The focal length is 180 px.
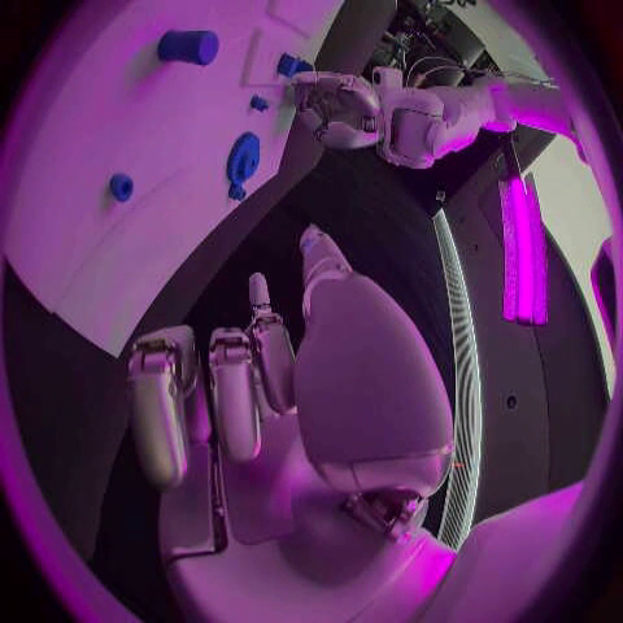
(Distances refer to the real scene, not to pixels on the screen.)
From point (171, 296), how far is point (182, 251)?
0.229ft

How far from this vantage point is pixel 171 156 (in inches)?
3.85

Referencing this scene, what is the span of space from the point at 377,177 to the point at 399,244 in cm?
86.2

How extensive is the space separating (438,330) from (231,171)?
1580 millimetres

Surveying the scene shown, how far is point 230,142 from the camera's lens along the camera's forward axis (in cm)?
15.9

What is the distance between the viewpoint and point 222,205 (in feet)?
0.742

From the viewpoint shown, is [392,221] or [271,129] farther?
[392,221]

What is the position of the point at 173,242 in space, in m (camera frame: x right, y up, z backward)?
(-0.154, 0.064, -0.161)

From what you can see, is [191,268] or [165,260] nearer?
[165,260]

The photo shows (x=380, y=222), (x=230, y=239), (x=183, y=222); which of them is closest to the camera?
(x=183, y=222)

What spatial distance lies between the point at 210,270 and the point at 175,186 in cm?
20.7

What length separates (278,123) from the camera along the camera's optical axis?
0.738 feet

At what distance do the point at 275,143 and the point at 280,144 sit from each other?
0.090ft

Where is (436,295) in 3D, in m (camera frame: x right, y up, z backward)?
(1.207, 0.119, -1.362)

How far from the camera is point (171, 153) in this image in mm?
96

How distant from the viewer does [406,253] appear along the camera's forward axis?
1.358 meters

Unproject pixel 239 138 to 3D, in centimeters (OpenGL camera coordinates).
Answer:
(-8.5, 17.4, -16.9)

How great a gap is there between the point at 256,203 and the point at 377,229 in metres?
1.207

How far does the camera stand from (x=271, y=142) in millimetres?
245

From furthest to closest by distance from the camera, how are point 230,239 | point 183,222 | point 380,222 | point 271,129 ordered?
point 380,222
point 230,239
point 271,129
point 183,222

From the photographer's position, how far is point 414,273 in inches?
51.60

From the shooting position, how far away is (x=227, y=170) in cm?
18.6

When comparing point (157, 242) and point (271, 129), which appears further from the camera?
point (271, 129)
